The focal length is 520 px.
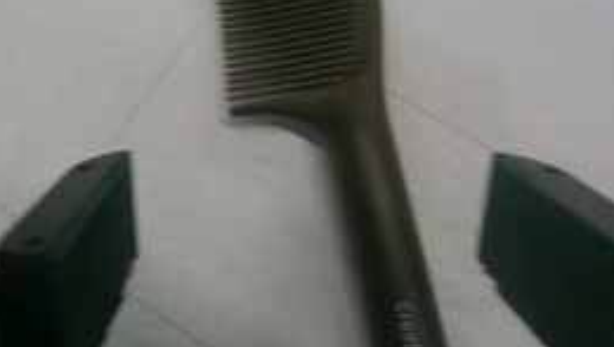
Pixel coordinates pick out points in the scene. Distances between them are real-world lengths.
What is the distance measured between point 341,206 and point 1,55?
0.116m

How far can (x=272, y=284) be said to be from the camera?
5.80 inches

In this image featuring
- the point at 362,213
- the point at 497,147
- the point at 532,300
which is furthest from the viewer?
the point at 497,147

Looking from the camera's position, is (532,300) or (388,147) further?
(388,147)

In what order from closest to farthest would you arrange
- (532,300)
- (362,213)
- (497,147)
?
(532,300) → (362,213) → (497,147)

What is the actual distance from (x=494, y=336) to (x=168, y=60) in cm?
12.6

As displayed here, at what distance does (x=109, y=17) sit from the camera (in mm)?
158

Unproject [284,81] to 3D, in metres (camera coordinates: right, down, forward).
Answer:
(-0.007, -0.028, 0.154)

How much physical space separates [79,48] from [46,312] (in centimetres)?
11.5

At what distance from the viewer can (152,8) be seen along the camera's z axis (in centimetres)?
16.0

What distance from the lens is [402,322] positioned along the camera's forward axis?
13.2 centimetres

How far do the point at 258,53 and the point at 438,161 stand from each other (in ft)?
0.209

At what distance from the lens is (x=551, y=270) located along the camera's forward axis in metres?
0.083

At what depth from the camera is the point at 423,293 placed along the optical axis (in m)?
0.135

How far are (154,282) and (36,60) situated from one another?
7.9 centimetres

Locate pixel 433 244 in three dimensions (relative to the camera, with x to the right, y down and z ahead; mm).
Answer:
(36, 20, 154)

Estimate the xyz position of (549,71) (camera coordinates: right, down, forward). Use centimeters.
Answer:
(7.6, -3.2, 16.8)

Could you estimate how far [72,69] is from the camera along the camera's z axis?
0.154 metres

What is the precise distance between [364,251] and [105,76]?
9.5 cm

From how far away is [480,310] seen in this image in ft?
0.495

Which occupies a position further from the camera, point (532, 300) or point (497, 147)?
point (497, 147)

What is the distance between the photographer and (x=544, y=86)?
0.546 ft
